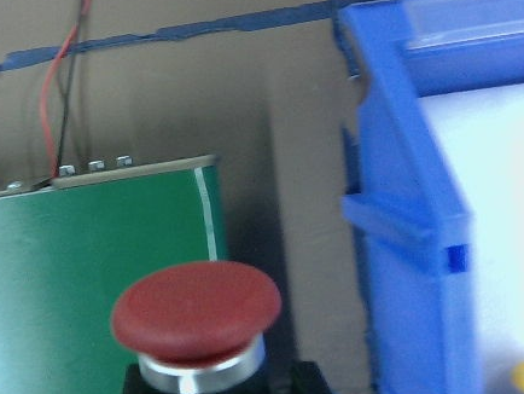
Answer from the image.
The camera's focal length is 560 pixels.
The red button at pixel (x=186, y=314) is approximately 41 mm in width.
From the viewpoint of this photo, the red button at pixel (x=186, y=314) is 131 mm away.
